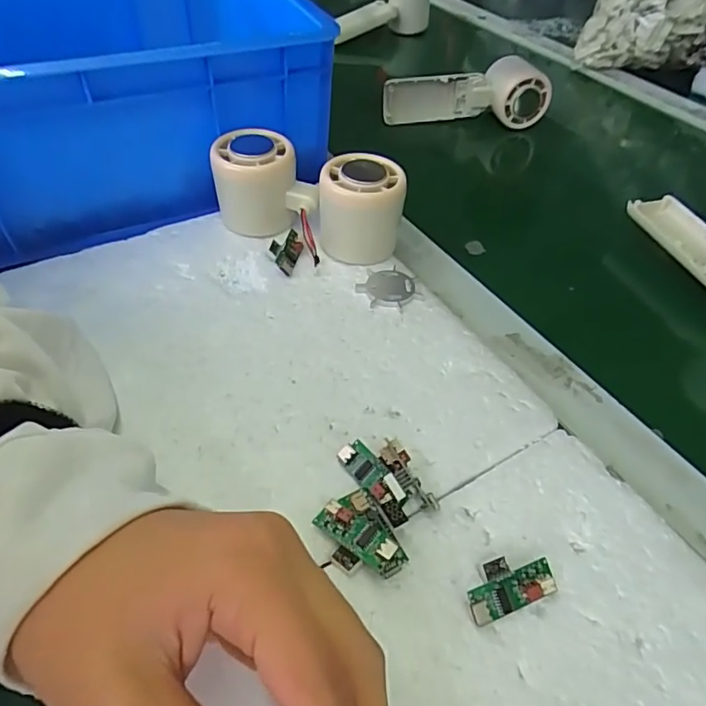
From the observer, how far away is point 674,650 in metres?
0.21

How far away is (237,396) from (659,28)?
662mm

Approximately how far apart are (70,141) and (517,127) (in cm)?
42.2

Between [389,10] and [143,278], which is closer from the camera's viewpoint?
[143,278]

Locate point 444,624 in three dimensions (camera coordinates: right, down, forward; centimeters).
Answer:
(3.7, 11.1, 21.7)

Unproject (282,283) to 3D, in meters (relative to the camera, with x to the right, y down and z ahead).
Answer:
(-0.046, -0.046, 0.352)

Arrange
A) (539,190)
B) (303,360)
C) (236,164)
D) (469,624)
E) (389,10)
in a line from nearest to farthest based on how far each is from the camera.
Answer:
(469,624)
(303,360)
(236,164)
(389,10)
(539,190)

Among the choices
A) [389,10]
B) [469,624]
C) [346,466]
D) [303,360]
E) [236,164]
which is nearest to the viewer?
[469,624]

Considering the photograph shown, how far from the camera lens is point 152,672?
5.75 inches

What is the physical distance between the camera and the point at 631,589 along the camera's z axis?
0.23 meters

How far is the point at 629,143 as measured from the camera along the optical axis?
0.72m

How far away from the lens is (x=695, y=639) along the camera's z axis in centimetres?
21.5

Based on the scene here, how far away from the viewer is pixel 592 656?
0.688 ft

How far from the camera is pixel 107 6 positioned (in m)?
0.47

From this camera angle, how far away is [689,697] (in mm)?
201

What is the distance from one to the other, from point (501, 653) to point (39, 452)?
0.619 ft

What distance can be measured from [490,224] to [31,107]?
78.3 cm

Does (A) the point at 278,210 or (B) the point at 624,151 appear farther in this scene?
(B) the point at 624,151

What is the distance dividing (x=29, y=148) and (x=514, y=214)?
0.79 metres

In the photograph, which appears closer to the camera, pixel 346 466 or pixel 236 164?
pixel 346 466

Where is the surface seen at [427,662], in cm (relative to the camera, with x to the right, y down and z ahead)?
(2.9, 12.1, 20.7)

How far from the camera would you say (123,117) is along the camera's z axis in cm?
33.3
